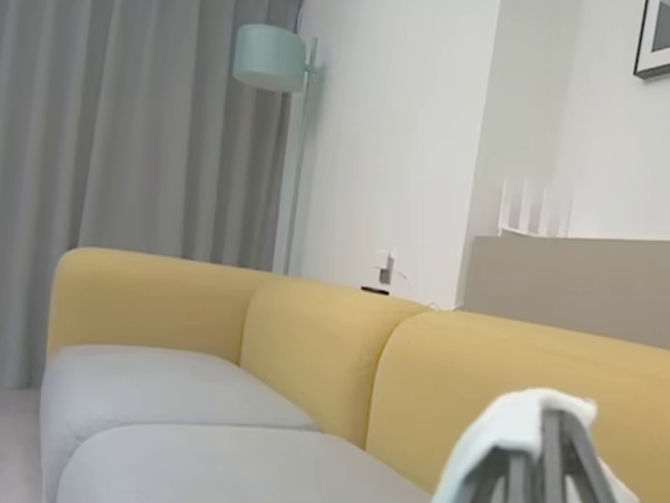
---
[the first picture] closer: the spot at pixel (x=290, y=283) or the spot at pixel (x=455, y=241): spot at pixel (x=455, y=241)
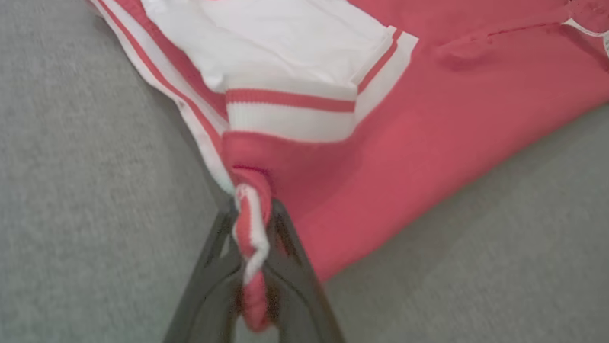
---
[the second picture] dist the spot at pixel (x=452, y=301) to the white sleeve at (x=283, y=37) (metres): 0.13
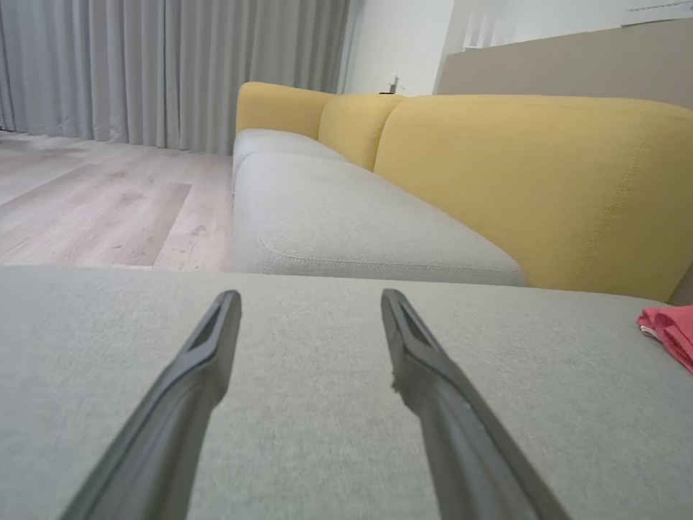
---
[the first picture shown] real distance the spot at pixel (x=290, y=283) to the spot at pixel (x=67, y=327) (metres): 0.81
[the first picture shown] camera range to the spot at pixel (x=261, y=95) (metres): 3.91
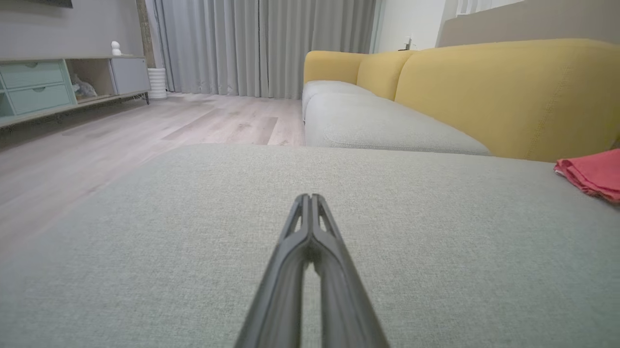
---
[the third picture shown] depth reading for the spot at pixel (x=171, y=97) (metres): 3.14
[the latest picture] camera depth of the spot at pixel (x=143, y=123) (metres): 1.90
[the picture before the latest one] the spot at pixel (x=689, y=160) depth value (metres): 0.64
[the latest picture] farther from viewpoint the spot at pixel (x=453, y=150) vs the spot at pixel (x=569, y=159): spot at pixel (x=453, y=150)
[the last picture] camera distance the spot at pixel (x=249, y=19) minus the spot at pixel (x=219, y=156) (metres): 2.79
